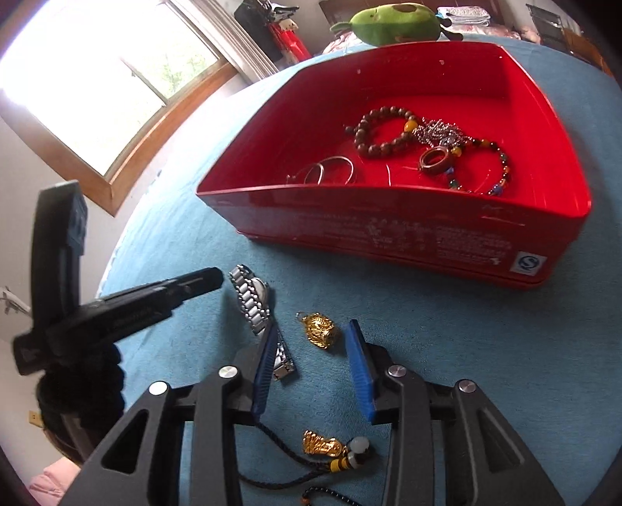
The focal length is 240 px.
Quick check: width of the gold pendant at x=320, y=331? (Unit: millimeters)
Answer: Best guess: 19 millimeters.
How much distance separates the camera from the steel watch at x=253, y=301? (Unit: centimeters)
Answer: 17.4 centimeters or so.
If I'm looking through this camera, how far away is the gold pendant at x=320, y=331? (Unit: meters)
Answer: It's 0.138 meters away.
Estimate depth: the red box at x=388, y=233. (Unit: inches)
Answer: Close to 4.4 inches.
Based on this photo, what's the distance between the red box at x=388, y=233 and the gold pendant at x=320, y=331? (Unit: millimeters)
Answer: ~69 millimeters
